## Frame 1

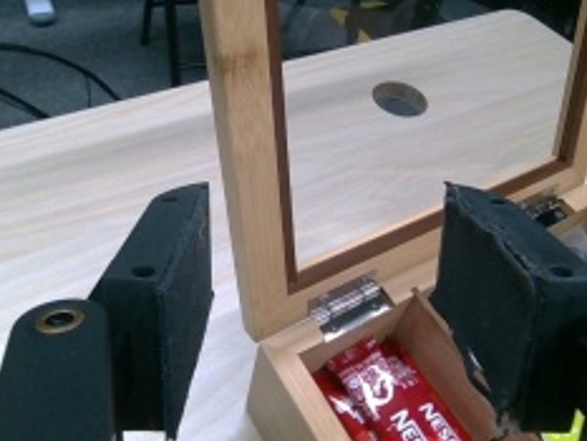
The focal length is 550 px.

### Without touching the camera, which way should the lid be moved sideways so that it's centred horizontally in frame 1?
left

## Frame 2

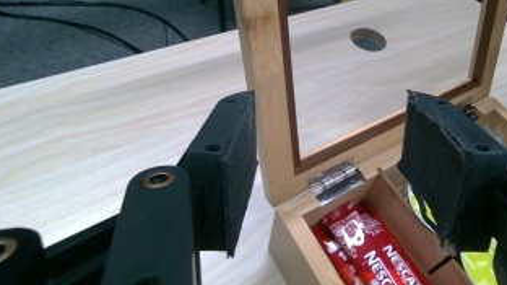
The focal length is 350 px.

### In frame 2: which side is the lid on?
right

